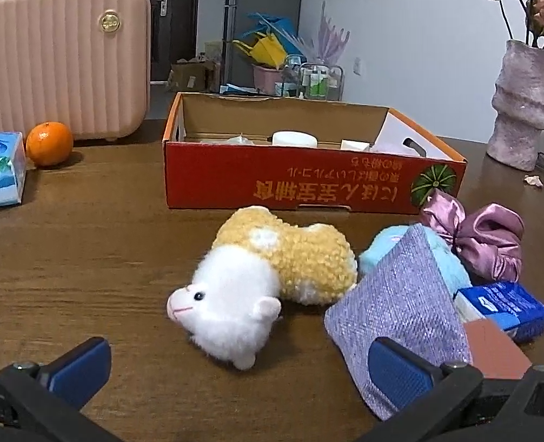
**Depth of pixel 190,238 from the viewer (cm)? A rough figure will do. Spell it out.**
thirty-six centimetres

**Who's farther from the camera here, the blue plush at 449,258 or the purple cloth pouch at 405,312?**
the blue plush

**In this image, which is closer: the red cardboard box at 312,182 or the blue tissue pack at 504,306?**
the blue tissue pack

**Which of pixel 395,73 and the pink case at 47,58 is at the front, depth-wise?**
the pink case at 47,58

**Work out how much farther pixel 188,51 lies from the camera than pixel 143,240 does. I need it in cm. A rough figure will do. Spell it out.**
four hundred sixteen centimetres

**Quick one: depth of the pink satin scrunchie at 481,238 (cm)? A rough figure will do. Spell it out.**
thirty-two centimetres

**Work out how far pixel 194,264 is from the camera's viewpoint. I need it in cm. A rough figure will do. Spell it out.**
thirty-two centimetres

